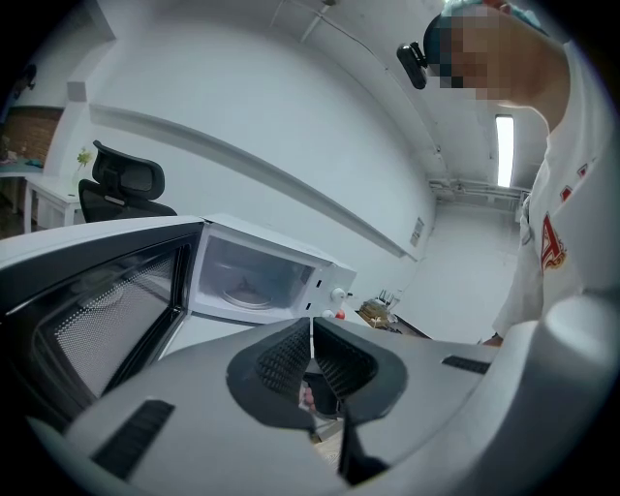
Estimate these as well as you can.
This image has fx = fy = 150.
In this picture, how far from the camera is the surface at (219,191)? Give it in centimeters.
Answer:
112.8
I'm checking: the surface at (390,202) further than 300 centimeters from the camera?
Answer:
no
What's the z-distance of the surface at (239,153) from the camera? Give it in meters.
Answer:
1.075
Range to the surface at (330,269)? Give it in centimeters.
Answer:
41.1
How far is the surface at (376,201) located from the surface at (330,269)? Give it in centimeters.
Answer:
174.4
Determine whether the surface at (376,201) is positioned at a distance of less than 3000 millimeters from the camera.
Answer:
yes
